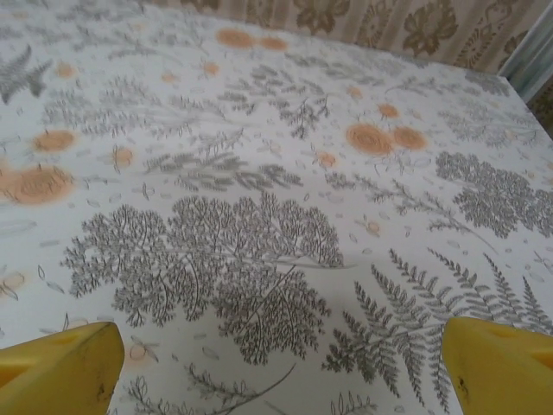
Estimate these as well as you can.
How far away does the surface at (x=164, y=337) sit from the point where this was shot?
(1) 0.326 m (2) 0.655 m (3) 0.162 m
3
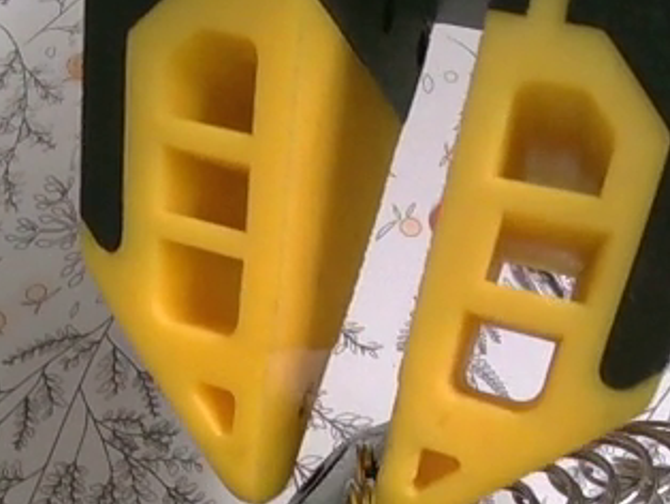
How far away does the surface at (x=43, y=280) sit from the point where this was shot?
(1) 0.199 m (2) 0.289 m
2
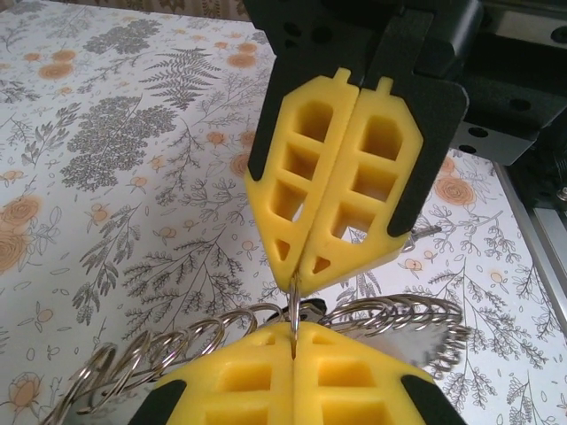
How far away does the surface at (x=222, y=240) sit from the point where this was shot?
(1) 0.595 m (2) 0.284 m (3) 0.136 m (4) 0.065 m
2
